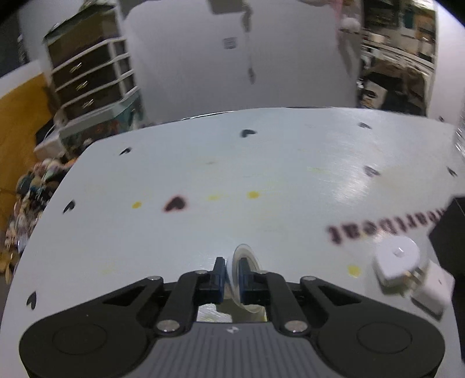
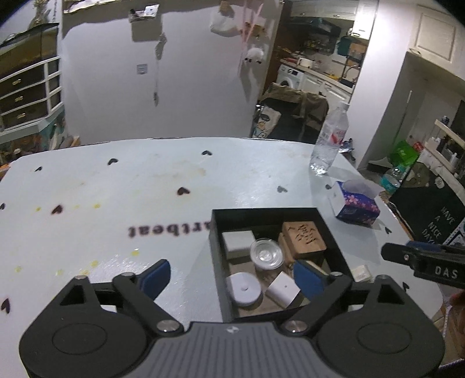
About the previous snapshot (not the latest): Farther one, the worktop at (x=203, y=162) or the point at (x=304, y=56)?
The point at (x=304, y=56)
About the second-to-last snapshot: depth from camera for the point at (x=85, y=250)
About 9.7 inches
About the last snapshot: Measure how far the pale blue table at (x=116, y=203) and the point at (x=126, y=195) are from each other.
About 1.2 inches
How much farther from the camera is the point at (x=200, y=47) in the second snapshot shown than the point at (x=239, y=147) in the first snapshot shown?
19.8 inches
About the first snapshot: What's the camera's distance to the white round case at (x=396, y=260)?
About 6.4 inches
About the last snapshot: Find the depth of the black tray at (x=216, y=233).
About 12.1 inches
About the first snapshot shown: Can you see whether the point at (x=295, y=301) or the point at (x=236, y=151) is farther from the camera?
The point at (x=236, y=151)
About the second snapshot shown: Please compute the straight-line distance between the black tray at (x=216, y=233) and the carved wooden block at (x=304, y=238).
About 6.2 inches
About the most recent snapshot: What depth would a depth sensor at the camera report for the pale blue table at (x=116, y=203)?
About 15.8 inches
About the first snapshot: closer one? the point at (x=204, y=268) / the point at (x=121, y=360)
The point at (x=121, y=360)
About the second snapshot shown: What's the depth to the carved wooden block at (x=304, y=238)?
About 14.2 inches
